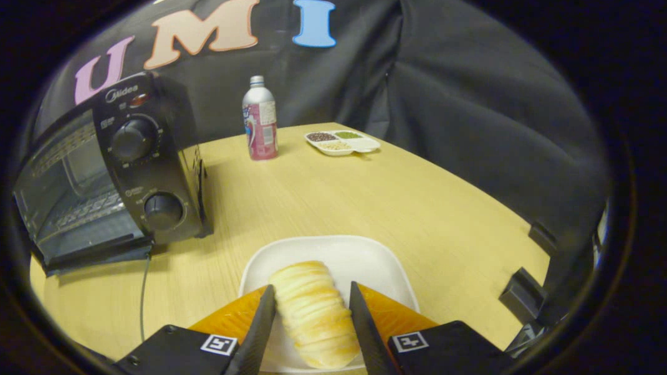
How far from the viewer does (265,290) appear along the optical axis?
12.2 centimetres

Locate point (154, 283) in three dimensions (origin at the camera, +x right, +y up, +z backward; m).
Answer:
(-0.175, -0.104, -0.119)

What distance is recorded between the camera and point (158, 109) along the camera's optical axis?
9.9 cm

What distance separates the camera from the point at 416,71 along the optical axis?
2.057 ft

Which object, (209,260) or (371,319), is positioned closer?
(371,319)

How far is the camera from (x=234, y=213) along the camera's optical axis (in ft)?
0.749

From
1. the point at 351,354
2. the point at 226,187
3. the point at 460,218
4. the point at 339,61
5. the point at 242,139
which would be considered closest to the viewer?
the point at 351,354

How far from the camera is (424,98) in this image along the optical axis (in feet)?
2.135

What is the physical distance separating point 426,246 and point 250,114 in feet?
1.243

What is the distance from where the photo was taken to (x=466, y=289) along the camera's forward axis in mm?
148

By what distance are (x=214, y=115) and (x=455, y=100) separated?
0.801 meters

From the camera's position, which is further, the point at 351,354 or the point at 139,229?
the point at 139,229

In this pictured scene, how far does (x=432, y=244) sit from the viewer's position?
203 mm

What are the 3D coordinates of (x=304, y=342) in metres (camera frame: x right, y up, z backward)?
(-0.015, -0.112, -0.092)

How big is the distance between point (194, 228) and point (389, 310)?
0.630 feet

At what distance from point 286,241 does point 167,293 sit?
0.136 meters

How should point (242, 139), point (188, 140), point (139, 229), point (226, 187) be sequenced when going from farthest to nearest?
point (242, 139) > point (226, 187) > point (188, 140) > point (139, 229)

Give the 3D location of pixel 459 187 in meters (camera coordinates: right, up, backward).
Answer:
(0.226, 0.006, -0.318)

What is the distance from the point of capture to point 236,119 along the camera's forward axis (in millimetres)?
573

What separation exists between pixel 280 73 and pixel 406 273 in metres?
0.694

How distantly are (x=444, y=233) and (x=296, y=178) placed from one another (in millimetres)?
229

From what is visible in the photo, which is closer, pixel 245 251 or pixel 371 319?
pixel 371 319

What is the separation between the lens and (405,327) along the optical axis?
0.071 metres
